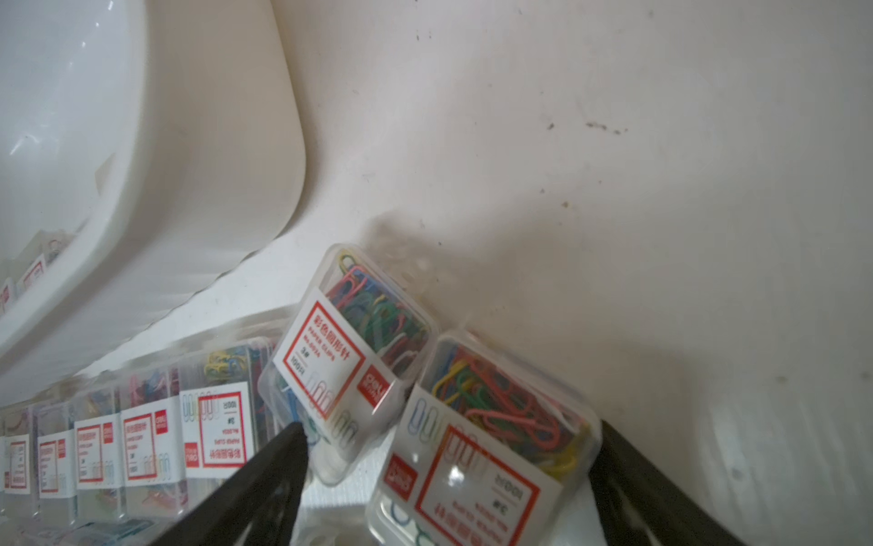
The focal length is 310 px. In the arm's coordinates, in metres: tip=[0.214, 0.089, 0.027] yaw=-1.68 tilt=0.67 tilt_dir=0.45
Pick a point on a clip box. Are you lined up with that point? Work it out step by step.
Clip box: at (486, 440)
Spot straight below the gripper: (444, 442)
Gap right in the image: about 0.014 m
Gap up in the image: about 0.006 m
Image right, in the arm's axes = (cos(yaw), sin(yaw)) = (cos(-1.68), sin(-1.68)) = (-0.109, -0.994)
Image up, in the arm's axes = (-sin(yaw), cos(yaw)) = (0.994, -0.109)
Move = gap right * image right + gap up * image up = 0.014 * (-0.109, -0.994) + 0.006 * (0.994, -0.109) = (0.004, -0.015) m
Target = tip + move = (0.214, 0.089) + (0.004, -0.015) = (0.218, 0.074) m
Length of the move = sqrt(0.004^2 + (-0.015)^2) = 0.016 m
Lined up (within 0.02 m)? 0.016 < 0.02, so yes
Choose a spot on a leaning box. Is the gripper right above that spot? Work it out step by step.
Leaning box: at (355, 359)
Spot straight below the gripper: (444, 442)
Gap right in the image: about -0.030 m
Gap up in the image: about 0.022 m
Image right, in the arm's axes = (cos(yaw), sin(yaw)) = (cos(-1.68), sin(-1.68)) = (-0.109, -0.994)
Image up, in the arm's axes = (-sin(yaw), cos(yaw)) = (0.994, -0.109)
Move = gap right * image right + gap up * image up = -0.030 * (-0.109, -0.994) + 0.022 * (0.994, -0.109) = (0.025, 0.027) m
Target = tip + move = (0.214, 0.089) + (0.025, 0.027) = (0.239, 0.116) m
Length of the move = sqrt(0.025^2 + 0.027^2) = 0.037 m
Lined up (within 0.02 m)? 0.037 >= 0.02, so no
